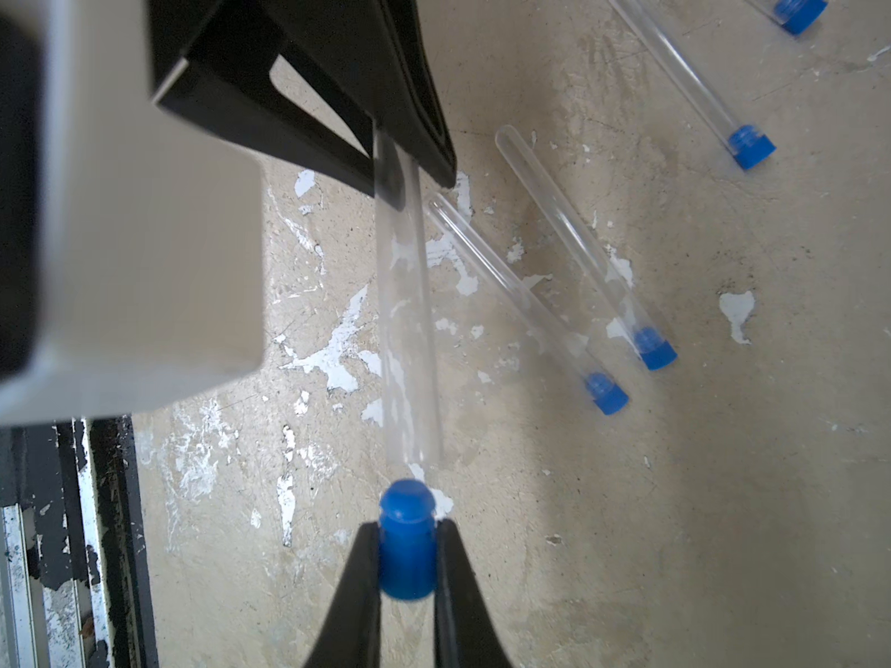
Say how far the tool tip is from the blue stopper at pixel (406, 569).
0.5 in.
